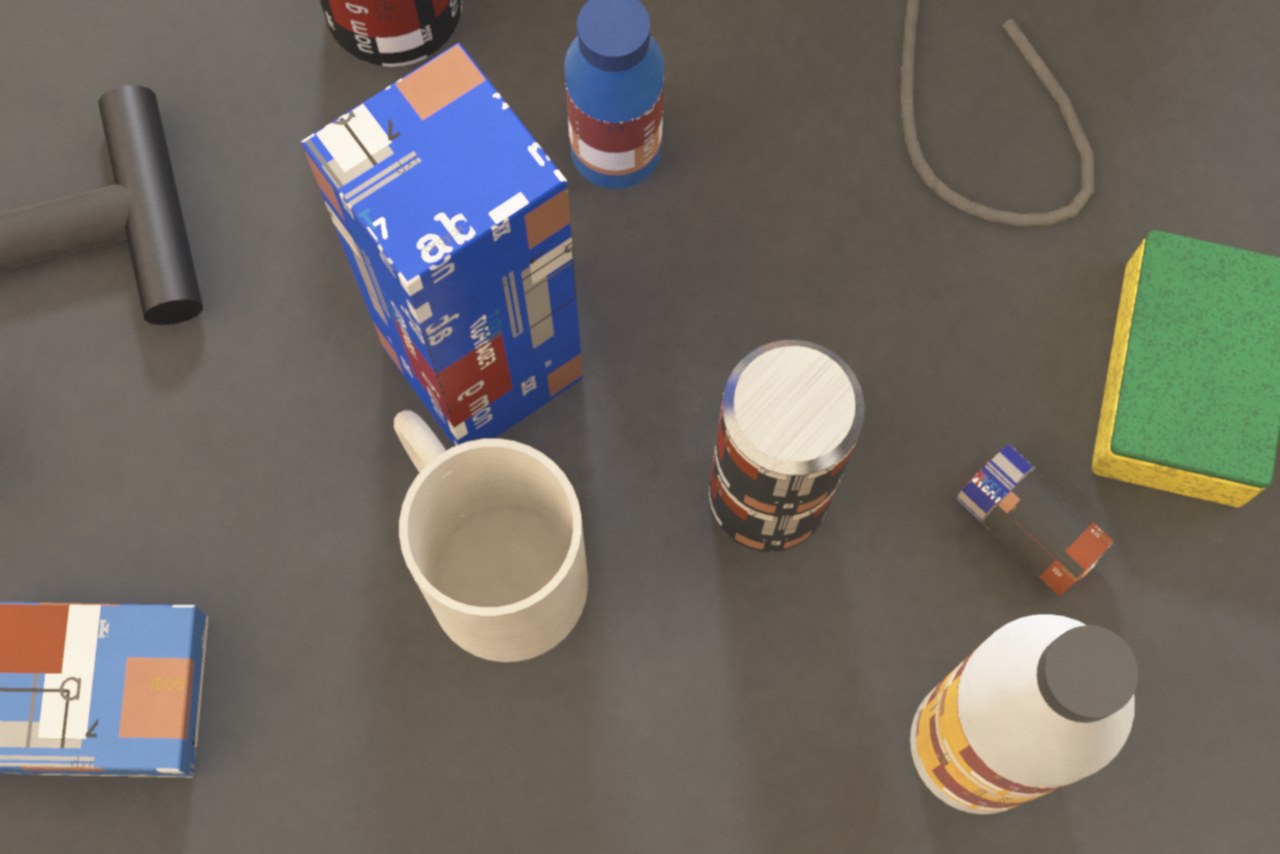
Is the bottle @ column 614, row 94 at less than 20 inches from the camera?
No

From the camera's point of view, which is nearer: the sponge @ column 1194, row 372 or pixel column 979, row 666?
Pixel column 979, row 666

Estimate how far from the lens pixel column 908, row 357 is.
About 31.4 inches

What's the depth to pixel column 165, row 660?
About 28.7 inches

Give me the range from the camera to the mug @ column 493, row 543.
About 30.2 inches

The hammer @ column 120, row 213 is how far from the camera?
About 31.2 inches

